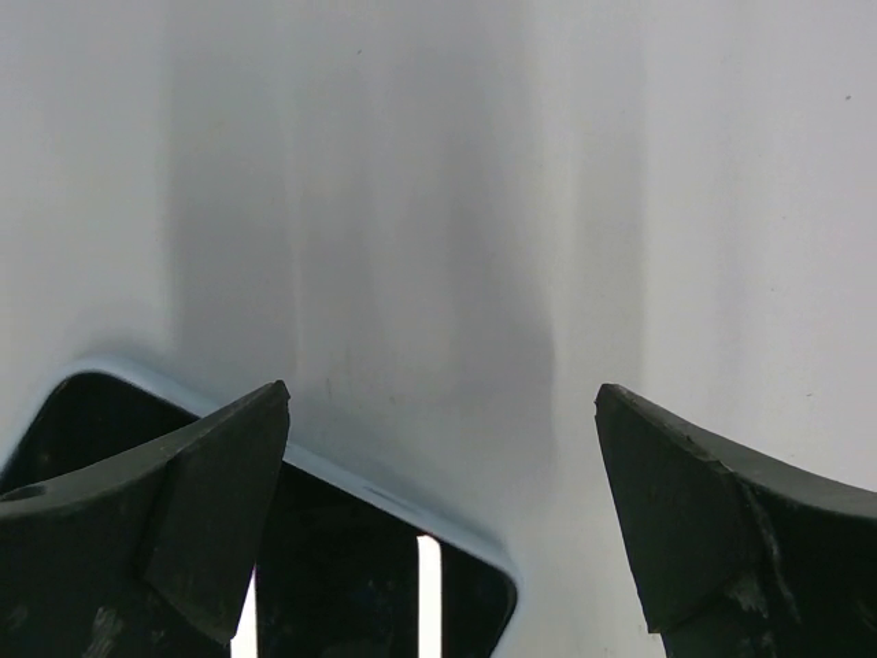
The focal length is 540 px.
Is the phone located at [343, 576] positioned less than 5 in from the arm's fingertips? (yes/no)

Yes.

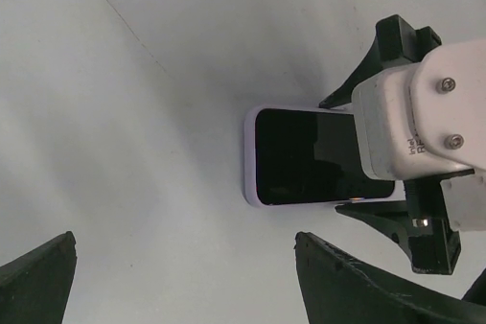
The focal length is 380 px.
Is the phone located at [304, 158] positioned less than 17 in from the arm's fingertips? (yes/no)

Yes.

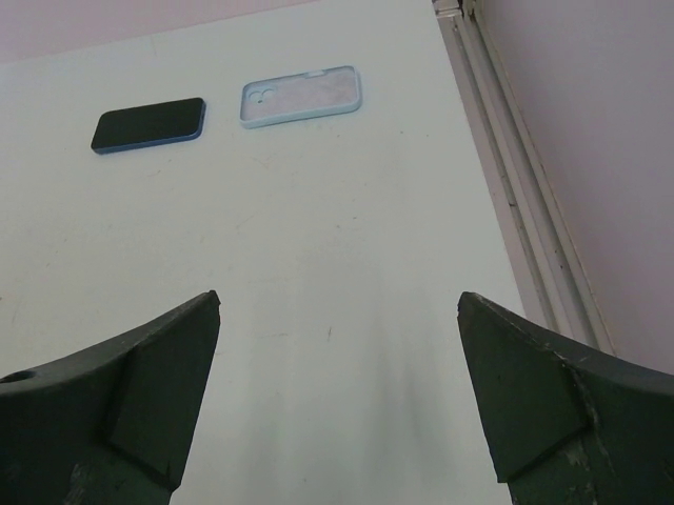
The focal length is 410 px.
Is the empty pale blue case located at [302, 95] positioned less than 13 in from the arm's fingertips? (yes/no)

No.

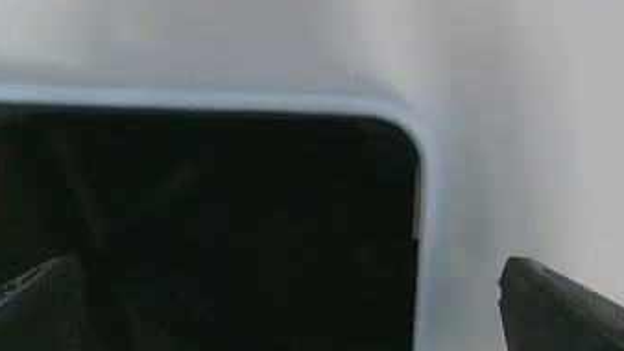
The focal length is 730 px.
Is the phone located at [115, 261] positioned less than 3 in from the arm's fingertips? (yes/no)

Yes.

